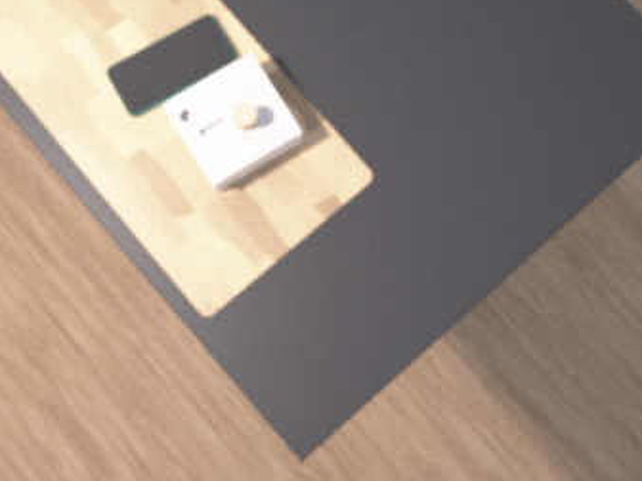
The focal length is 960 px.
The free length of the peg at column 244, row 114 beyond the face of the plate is 0.024 meters.
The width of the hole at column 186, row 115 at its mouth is 0.016 meters.
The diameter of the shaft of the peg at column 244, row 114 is 0.026 meters.
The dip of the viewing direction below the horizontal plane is 82 deg.
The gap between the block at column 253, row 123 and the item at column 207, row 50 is 0.010 meters.
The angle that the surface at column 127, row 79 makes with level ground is 0 deg.
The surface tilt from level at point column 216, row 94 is 0 deg.
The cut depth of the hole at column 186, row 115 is 0.014 meters.
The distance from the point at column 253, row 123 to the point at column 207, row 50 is 0.127 meters.
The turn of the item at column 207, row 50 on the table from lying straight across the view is 30 deg.
